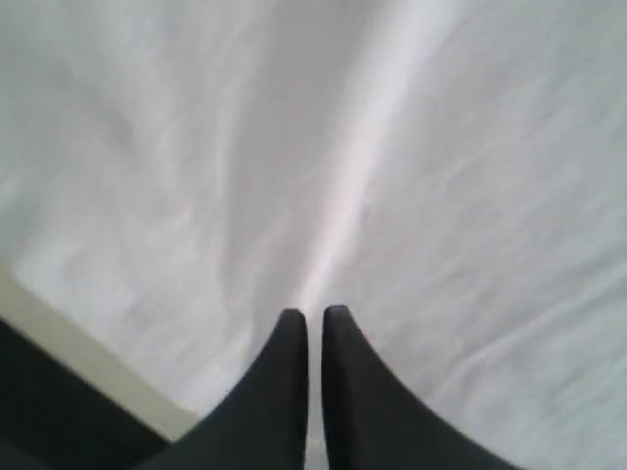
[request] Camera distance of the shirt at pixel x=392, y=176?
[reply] Roughly 0.146 m from the viewpoint.
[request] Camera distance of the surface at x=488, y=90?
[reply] Roughly 0.131 m from the viewpoint.
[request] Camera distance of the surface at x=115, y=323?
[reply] Roughly 0.183 m from the viewpoint.
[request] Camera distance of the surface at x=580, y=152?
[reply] Roughly 0.133 m from the viewpoint.
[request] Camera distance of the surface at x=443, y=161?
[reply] Roughly 0.140 m from the viewpoint.
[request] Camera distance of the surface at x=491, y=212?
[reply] Roughly 0.144 m from the viewpoint.
